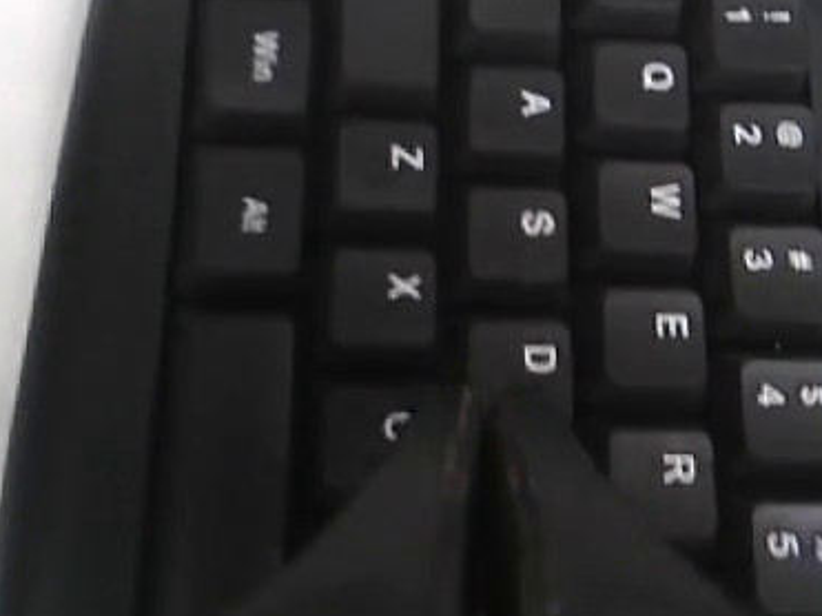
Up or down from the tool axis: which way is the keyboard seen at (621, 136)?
Move the gripper up.

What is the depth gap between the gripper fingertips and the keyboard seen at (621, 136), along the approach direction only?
5.5 centimeters or so.

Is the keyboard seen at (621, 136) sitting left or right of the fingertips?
Going by the photo, right.

